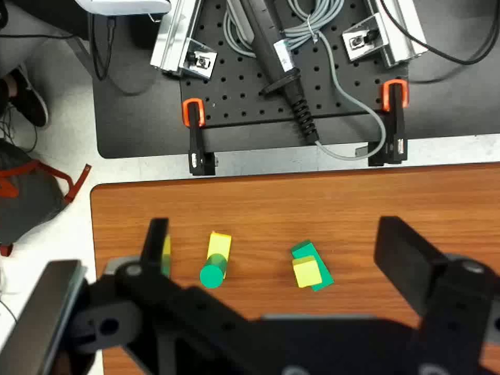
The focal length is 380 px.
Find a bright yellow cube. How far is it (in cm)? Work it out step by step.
Position in the image: (306, 269)
Edge pixels: (303, 256), (310, 285)
Span in the image = √((310 − 303)² + (285 − 256)²) = 30 px
Actual span ≈ 3.7 cm
Depth = focal length × actual span ÷ span in the image = 380 × 3.7 ÷ 30 = 46.9 cm
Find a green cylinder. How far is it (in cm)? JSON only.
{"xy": [213, 271], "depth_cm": 49.2}
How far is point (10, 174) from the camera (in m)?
1.194
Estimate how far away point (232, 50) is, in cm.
54.0
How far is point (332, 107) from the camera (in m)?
0.523
